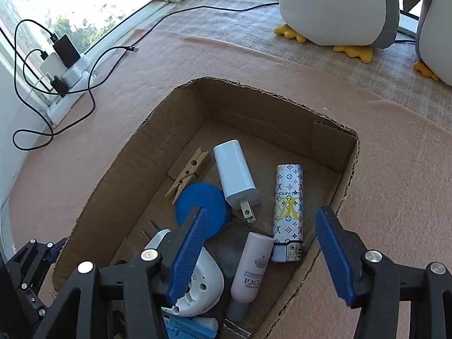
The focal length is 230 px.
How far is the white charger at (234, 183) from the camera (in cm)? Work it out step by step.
True size ≈ 2.3 cm
Opposite edges: (222, 188), (251, 177)
Size in the image = √((251 − 222)² + (188 − 177)²) = 31 px
Depth = focal length × true size ÷ size in the image = 230 × 2.3 ÷ 31 = 17.1 cm
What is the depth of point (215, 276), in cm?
13.7
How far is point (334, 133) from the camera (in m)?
0.16
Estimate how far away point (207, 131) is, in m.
0.24
